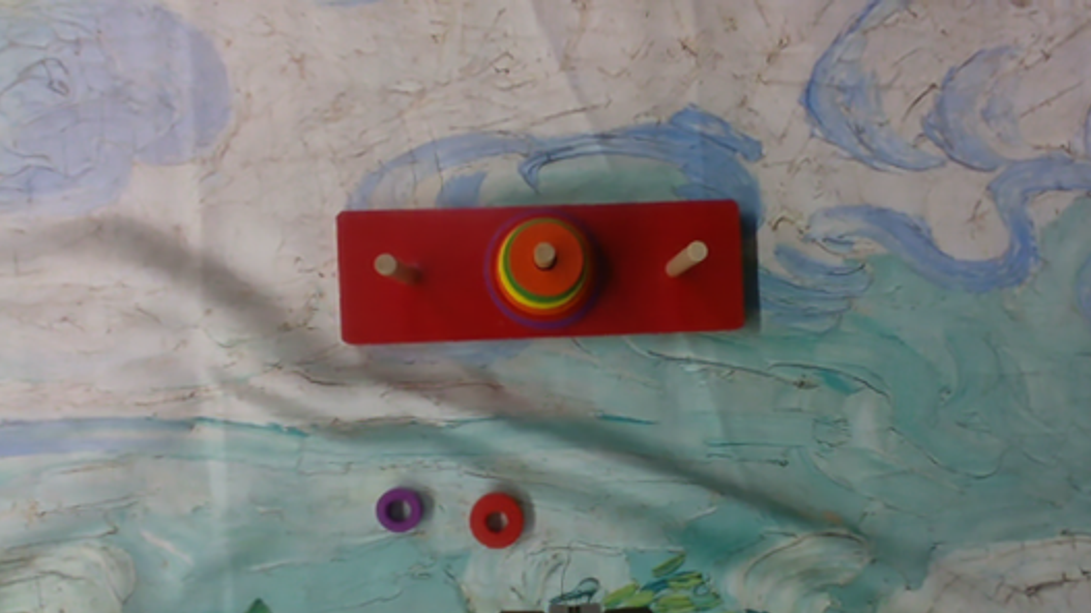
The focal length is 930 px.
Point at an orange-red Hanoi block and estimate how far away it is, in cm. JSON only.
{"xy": [518, 272], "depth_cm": 37.1}
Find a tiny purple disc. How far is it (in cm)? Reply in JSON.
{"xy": [400, 508], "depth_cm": 41.8}
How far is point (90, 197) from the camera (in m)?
0.415
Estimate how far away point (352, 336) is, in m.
0.410
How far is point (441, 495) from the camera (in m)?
0.421
